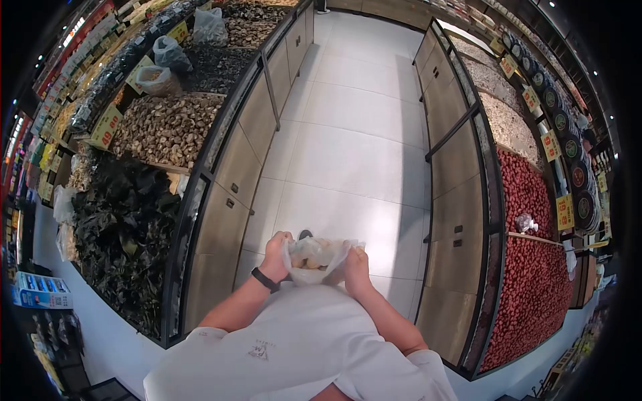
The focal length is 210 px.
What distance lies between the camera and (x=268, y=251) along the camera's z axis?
0.455 meters

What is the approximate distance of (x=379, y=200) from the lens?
165.2cm

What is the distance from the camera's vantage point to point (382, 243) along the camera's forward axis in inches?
61.15

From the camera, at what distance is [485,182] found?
86.8 cm

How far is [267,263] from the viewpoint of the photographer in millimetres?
445

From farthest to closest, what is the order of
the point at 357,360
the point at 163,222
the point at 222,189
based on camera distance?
the point at 222,189, the point at 163,222, the point at 357,360

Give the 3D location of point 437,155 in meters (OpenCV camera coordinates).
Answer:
(1.084, -0.434, 1.507)

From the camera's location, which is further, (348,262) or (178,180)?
(178,180)

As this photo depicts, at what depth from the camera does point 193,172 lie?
70.7cm

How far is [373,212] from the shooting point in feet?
5.311

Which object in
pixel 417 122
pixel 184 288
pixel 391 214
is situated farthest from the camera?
pixel 417 122

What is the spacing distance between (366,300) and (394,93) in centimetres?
227.2

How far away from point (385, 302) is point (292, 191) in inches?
51.81

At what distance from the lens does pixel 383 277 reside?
1.427 m

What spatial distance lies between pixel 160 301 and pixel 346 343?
0.737 m

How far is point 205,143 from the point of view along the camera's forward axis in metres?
0.743

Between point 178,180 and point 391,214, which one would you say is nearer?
point 178,180

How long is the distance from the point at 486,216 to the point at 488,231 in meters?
0.083

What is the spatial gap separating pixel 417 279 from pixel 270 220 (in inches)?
50.95

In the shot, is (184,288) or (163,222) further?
(184,288)

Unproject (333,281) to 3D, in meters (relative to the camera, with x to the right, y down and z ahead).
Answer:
(0.057, 0.208, 0.535)

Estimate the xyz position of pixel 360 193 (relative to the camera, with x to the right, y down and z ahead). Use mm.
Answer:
(392, -101, 1670)

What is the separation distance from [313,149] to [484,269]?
1559mm
